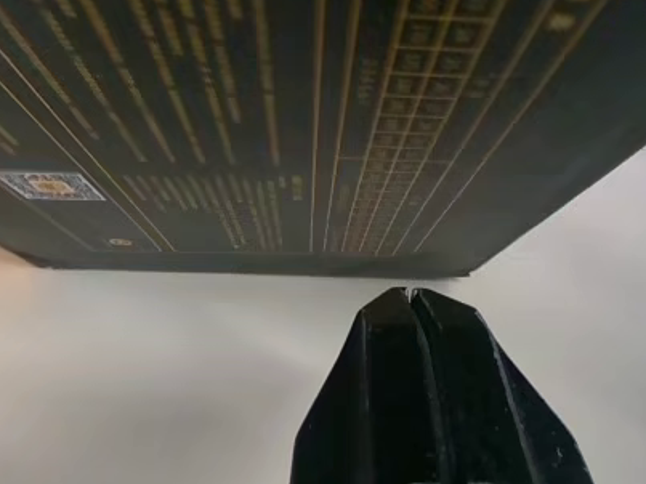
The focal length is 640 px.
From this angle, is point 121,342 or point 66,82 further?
point 121,342

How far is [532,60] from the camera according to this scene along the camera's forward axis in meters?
0.074

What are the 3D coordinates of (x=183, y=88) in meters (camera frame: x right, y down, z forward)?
(-0.018, -0.020, 0.084)

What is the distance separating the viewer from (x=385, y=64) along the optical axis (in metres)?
0.077

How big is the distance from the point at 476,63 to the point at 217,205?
66mm

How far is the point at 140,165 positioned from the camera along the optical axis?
0.354 feet

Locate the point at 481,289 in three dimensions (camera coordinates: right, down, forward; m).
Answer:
(0.046, 0.014, 0.180)

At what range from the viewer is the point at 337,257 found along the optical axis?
6.23 inches

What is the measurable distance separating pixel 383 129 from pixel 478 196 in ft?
0.113

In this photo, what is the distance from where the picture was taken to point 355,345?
0.265 feet

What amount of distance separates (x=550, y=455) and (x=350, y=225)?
8.0 centimetres

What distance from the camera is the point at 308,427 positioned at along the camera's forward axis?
7.3 centimetres

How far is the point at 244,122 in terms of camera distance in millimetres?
93

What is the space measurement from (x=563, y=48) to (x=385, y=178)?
1.72 inches

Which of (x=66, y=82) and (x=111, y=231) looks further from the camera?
(x=111, y=231)

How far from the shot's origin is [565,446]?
0.063 meters

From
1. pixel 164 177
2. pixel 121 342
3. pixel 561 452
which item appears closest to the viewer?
pixel 561 452

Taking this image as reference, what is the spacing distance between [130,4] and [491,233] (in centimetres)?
9.4

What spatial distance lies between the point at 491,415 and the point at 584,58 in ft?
0.140

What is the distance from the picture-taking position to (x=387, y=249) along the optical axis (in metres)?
0.152

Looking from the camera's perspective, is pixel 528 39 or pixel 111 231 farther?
pixel 111 231

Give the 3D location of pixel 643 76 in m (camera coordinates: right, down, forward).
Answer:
(0.040, -0.021, 0.077)

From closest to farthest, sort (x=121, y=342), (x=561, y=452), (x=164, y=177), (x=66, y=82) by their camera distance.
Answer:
(x=561, y=452) < (x=66, y=82) < (x=164, y=177) < (x=121, y=342)
